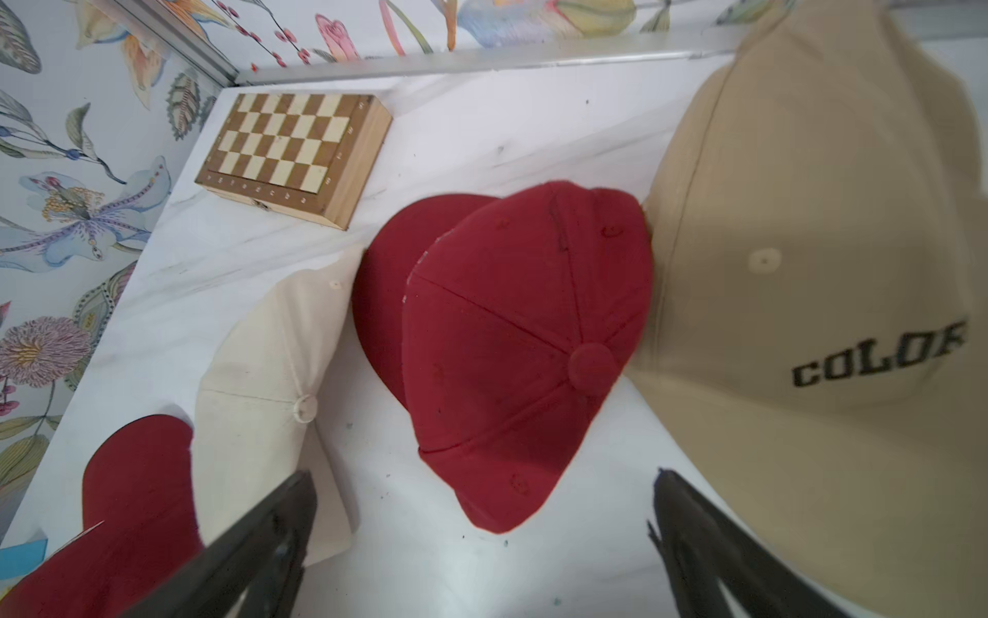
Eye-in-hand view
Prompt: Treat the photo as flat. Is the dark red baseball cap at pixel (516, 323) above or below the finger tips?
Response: Above

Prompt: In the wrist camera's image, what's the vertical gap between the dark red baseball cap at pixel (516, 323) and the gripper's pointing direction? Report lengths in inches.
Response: Up: 0.9 inches

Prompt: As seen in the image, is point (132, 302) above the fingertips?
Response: Yes

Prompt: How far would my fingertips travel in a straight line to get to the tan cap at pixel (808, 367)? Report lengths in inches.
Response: 4.9 inches

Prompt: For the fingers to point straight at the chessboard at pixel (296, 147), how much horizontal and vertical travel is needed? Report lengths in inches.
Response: Left: 7.4 inches, up: 2.3 inches

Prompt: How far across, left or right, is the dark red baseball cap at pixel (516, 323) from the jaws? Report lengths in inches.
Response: Right: 0.4 inches

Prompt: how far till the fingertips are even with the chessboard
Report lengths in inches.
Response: 12.0 inches

